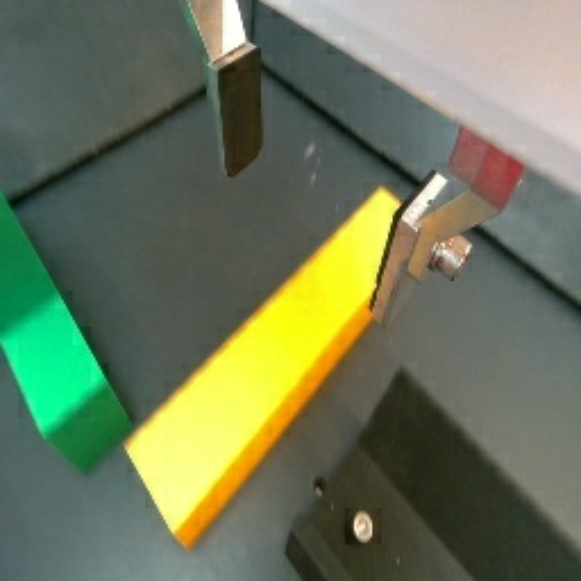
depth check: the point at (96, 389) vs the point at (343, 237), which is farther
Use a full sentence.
In terms of distance to the camera, between the point at (96, 389) and the point at (343, 237) the larger belongs to the point at (343, 237).

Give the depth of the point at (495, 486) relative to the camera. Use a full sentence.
In camera coordinates, the point at (495, 486) has a depth of 163 millimetres.

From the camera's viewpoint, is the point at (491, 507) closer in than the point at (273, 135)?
yep

